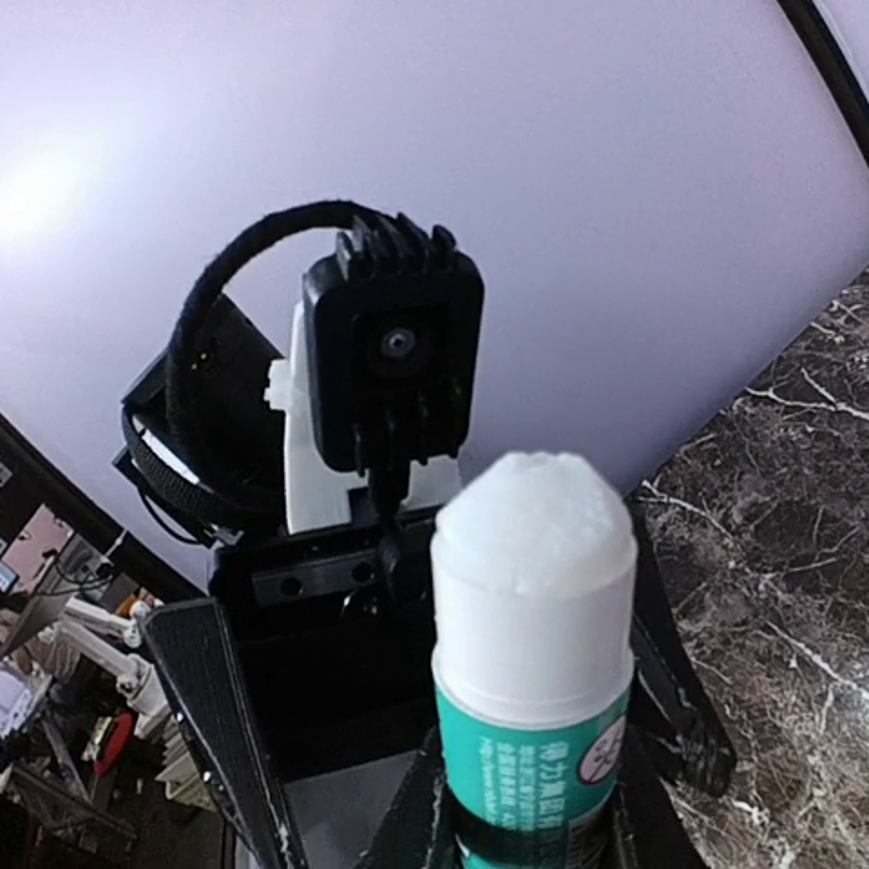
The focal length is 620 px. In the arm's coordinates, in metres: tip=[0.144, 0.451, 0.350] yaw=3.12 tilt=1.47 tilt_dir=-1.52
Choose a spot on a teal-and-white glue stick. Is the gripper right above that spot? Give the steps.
Teal-and-white glue stick: at (534, 547)
Where the gripper would land: below the image
Offset right in the image ≈ 0.033 m
Offset up in the image ≈ -0.010 m (as if seen from straight overhead; perspective puts the point's pixel above the landing spot)
Image right, in the arm's axes = (cos(yaw), sin(yaw)) = (cos(3.12), sin(3.12)) = (-1.000, 0.022)
Image up, in the arm's axes = (-sin(yaw), cos(yaw)) = (-0.022, -1.000)
Move = offset right × image right + offset up × image up = 0.033 × (-1.000, 0.022) + (-0.010) × (-0.022, -1.000) = (-0.033, 0.011) m
Goal = tip + move = (0.144, 0.451) + (-0.033, 0.011) = (0.111, 0.462) m
Distance to move = √((-0.033)² + 0.011²) = 0.035 m
Lined up (within 0.02 m)? 0.035 ≥ 0.02, so no
